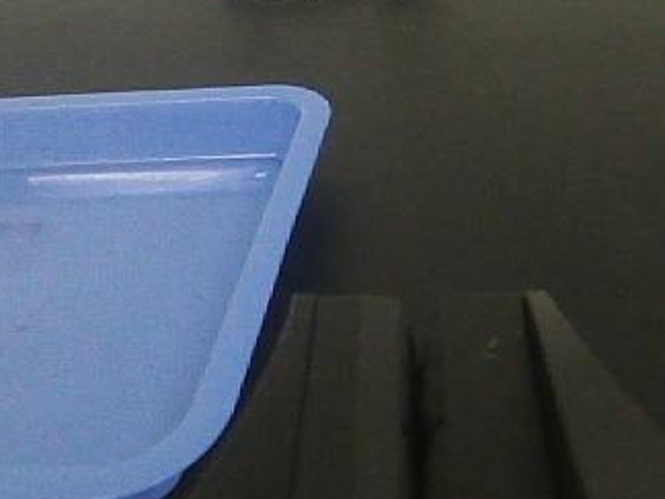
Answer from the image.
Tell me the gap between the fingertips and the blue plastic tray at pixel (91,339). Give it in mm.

305

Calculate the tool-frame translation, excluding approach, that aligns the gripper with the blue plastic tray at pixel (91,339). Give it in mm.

left by 123, down by 155

